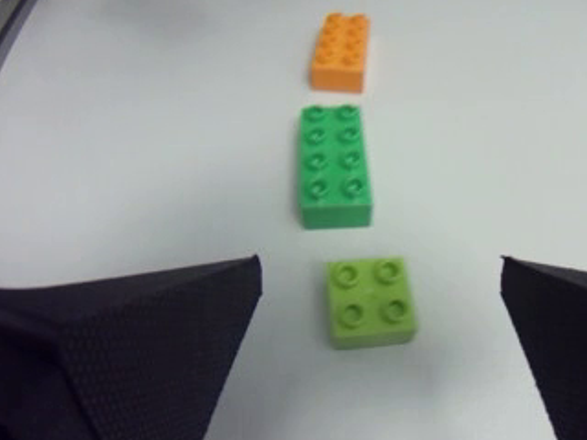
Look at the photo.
Q1. Where along the depth axis is the green brick at (331, 165), counting from the camera? A rough figure will do. Tell me briefly.
A1. The camera is 8 inches from the green brick at (331, 165).

Q2. Where along the depth axis is the lime brick at (373, 301), counting from the camera? A rough figure will do. Tell me briefly.
A2. The camera is 6 inches from the lime brick at (373, 301).

Q3. Where along the depth axis is the orange brick at (338, 52), counting from the camera? A rough figure will do. Tell me briefly.
A3. The camera is 9 inches from the orange brick at (338, 52).

